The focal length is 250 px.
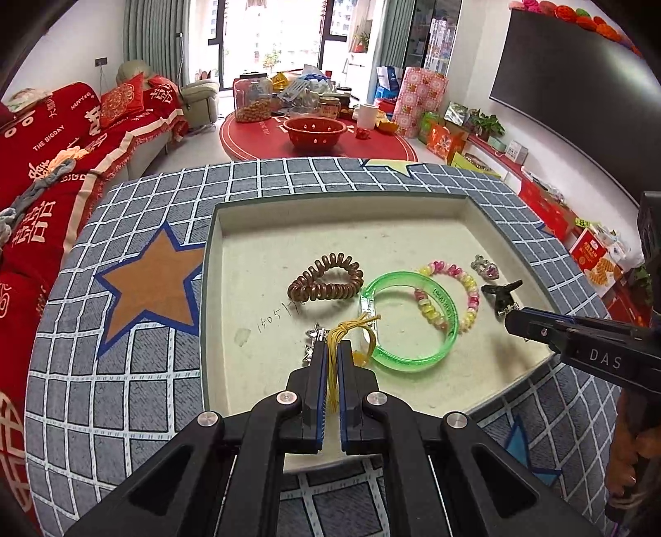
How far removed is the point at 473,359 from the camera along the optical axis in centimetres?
17.1

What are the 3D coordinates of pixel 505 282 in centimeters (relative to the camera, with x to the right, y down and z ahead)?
(18.8, 0.0, 23.3)

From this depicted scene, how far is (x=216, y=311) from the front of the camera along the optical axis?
0.165 metres

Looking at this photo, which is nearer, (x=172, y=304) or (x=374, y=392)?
(x=374, y=392)

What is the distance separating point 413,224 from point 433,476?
260mm

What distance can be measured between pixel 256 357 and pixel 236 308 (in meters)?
0.042

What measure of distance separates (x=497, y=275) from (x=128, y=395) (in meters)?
0.337

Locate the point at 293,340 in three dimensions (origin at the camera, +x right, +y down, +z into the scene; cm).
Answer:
(-2.7, 3.9, 16.8)

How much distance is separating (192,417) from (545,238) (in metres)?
0.510

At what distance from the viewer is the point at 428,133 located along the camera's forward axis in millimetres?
2011

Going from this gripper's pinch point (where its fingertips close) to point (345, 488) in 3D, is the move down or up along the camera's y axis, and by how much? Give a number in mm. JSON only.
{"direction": "down", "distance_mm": 84}

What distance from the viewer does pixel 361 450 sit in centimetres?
6.1

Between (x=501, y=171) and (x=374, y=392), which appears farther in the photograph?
(x=501, y=171)

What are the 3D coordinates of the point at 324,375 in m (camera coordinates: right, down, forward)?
(-0.003, 0.034, 0.089)

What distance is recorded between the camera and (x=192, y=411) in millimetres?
129

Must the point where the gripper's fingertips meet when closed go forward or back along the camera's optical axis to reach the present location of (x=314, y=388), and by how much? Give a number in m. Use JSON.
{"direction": "back", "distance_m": 0.051}

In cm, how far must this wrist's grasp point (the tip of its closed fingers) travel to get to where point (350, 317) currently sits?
5.5

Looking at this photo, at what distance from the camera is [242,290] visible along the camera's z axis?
190mm

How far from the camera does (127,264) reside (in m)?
0.194

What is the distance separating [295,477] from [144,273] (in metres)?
0.210

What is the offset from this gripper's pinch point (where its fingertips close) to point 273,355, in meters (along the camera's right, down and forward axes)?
(-0.039, 0.013, 0.029)

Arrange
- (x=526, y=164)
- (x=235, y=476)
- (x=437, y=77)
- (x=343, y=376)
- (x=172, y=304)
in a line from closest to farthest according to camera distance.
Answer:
1. (x=235, y=476)
2. (x=343, y=376)
3. (x=172, y=304)
4. (x=526, y=164)
5. (x=437, y=77)

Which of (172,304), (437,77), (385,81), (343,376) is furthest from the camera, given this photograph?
(385,81)

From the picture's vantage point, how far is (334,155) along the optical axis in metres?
0.641

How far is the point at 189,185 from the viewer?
0.293 metres

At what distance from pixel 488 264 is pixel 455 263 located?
3.6 centimetres

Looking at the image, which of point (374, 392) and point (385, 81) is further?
point (385, 81)
